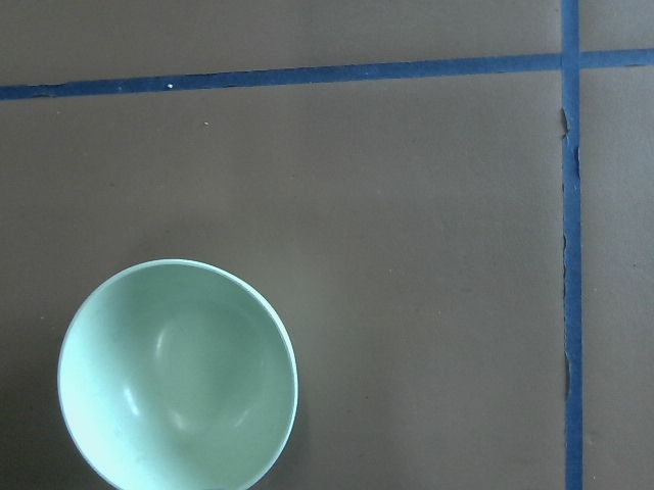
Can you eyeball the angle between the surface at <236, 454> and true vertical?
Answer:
31°
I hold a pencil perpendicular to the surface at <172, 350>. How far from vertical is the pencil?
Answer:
5°
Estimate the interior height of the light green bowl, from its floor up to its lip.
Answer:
4.2 centimeters
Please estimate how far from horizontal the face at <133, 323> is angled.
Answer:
50°
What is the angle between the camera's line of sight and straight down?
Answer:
6°
